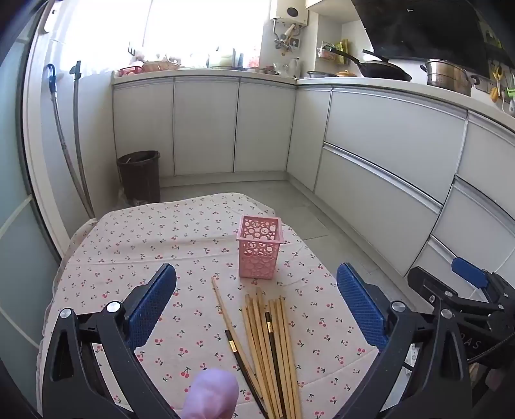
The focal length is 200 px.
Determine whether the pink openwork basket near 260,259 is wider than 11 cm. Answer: Nope.
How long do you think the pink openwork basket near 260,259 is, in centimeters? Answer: About 11.9 cm.
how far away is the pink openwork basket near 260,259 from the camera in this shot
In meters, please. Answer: About 0.347 m.
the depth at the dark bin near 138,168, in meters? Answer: About 0.855 m.
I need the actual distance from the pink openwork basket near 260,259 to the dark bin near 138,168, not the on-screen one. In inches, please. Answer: About 33.2 in.
